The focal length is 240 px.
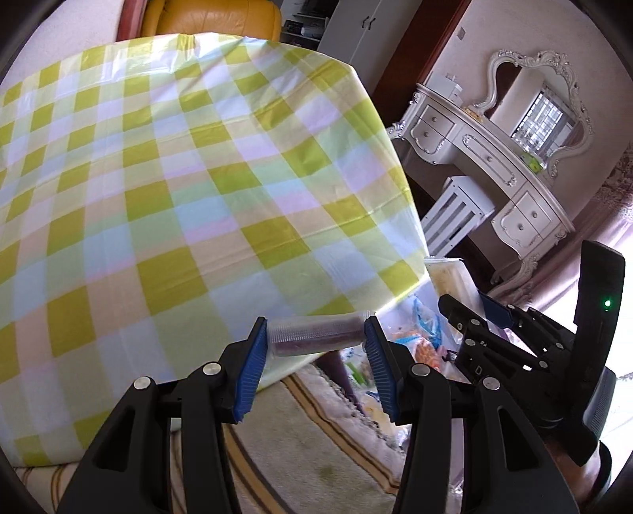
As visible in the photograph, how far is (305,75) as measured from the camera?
320 millimetres

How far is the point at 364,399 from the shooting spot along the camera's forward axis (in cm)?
22.3

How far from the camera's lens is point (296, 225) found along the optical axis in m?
0.267

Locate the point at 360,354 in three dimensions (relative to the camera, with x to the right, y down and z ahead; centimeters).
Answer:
(6.2, 13.2, 33.3)

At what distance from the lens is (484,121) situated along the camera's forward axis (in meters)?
1.082

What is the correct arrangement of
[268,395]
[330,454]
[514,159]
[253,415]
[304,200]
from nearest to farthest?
[330,454]
[253,415]
[268,395]
[304,200]
[514,159]

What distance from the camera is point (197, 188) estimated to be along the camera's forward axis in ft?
0.820

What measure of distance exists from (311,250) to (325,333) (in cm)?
14.6

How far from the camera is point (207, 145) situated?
0.296 metres

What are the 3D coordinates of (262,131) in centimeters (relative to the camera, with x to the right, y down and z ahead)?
(-8.6, -20.7, 33.7)

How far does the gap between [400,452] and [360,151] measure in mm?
350

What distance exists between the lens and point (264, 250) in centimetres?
23.4

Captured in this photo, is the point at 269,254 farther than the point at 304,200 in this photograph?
No

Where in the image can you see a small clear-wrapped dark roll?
(317, 336)

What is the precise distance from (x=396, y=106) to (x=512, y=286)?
1259 millimetres

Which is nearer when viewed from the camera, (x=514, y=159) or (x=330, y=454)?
(x=330, y=454)

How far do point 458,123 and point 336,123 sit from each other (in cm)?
110.0

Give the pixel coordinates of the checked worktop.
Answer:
(178, 198)

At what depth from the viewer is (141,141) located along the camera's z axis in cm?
26.1
